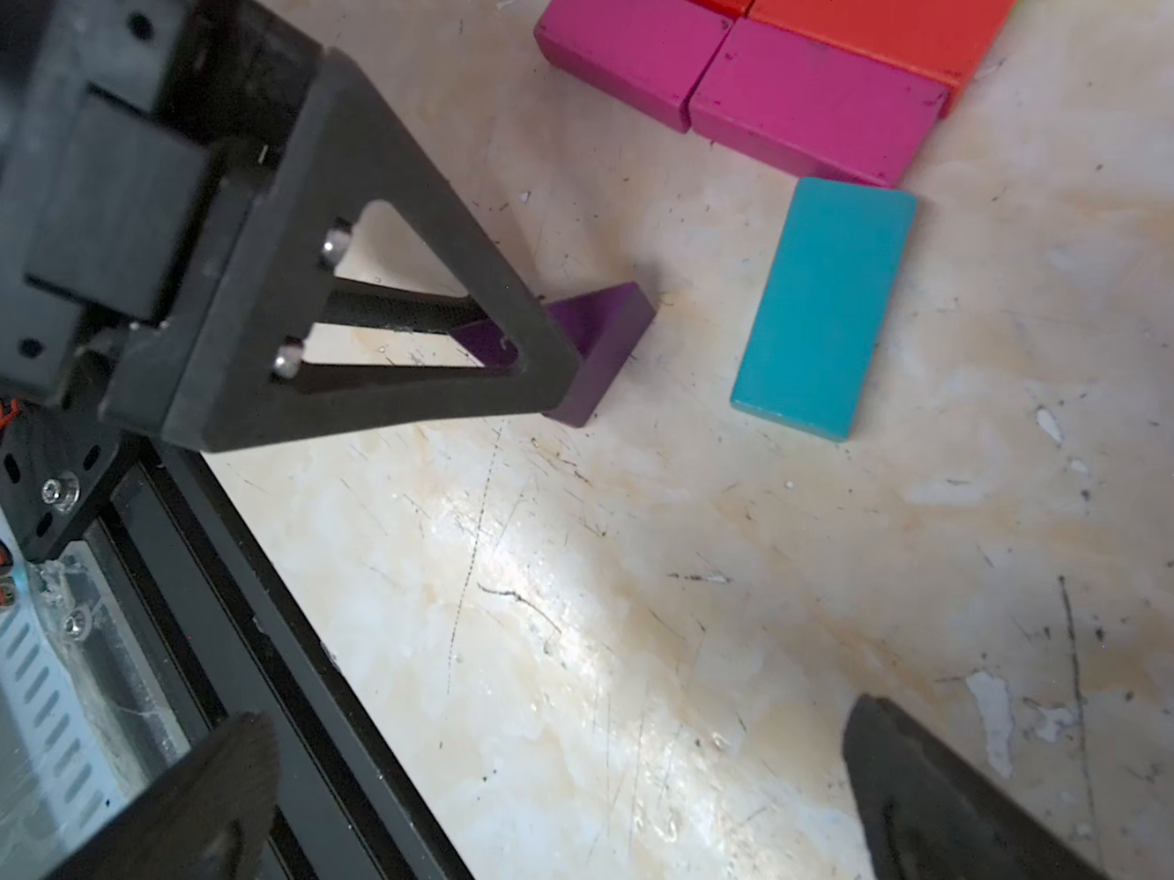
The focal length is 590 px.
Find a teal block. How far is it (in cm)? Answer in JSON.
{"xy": [847, 223], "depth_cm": 15.5}
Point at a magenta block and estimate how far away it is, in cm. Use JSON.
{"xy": [806, 105], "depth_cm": 16.3}
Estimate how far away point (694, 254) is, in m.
0.183
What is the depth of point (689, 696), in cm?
16.5
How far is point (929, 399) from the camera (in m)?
0.156
